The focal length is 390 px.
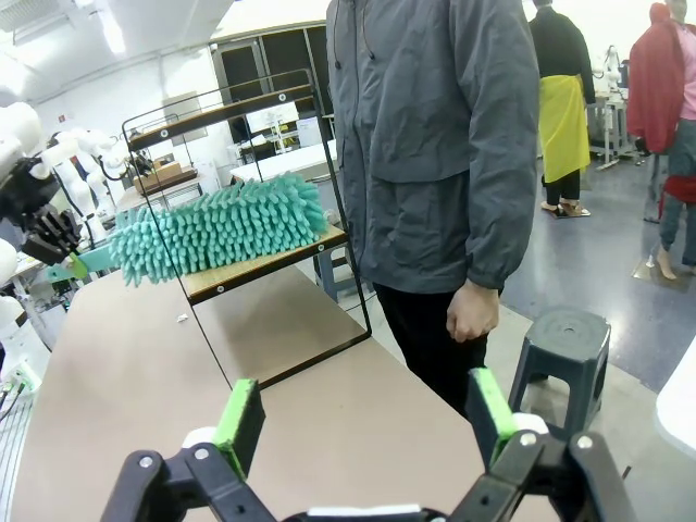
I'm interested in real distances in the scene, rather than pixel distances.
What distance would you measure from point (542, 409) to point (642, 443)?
0.418 meters

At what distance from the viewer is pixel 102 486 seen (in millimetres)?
368

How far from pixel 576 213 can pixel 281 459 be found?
9.628ft

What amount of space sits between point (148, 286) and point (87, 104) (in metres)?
5.564

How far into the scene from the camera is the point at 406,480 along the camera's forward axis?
0.335m

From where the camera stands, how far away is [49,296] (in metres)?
2.147

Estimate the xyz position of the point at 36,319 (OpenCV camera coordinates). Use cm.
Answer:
(-191.4, 29.1, 184.1)

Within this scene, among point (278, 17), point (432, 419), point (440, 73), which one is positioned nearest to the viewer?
point (432, 419)

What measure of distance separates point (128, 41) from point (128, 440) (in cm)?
534.2

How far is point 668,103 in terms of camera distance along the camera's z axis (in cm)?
126.6

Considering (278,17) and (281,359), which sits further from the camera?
(278,17)

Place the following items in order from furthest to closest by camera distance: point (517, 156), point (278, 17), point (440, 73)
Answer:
point (278, 17), point (440, 73), point (517, 156)

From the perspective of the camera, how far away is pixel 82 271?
18.26 inches

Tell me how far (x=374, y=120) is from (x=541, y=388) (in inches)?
49.76

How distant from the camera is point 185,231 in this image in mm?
467

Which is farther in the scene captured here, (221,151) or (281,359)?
(221,151)

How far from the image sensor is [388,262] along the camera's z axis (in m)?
0.691

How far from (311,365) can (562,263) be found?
206.3cm

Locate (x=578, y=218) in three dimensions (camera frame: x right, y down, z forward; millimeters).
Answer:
(1711, -401, 2565)

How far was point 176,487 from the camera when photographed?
86 mm

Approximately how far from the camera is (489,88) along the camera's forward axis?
17.03 inches

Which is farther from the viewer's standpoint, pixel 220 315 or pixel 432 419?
pixel 220 315

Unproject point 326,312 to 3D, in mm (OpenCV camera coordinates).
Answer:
(-36, 67, 635)
